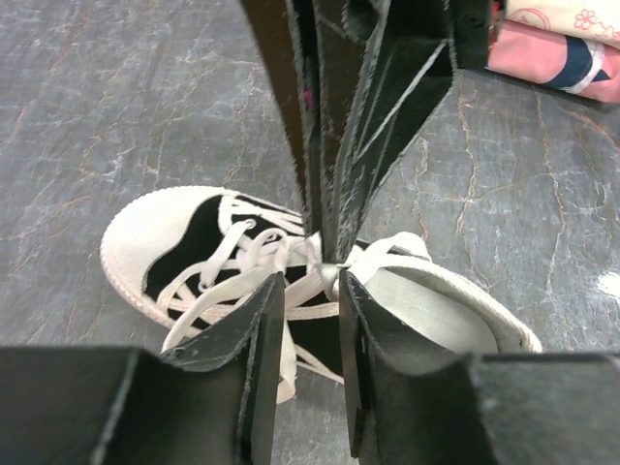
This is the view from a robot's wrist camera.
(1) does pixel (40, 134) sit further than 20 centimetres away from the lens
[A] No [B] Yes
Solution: B
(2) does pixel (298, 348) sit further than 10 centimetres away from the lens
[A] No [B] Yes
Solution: B
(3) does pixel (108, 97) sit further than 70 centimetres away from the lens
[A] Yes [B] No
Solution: B
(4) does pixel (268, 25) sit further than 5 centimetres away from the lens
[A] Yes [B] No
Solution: A
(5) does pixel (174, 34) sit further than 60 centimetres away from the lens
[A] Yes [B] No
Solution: B
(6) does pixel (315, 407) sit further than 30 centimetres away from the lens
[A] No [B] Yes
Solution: A
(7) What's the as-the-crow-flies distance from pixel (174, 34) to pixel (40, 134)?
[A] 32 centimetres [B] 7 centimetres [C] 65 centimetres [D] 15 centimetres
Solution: D
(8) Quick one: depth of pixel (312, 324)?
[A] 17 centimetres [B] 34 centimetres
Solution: A
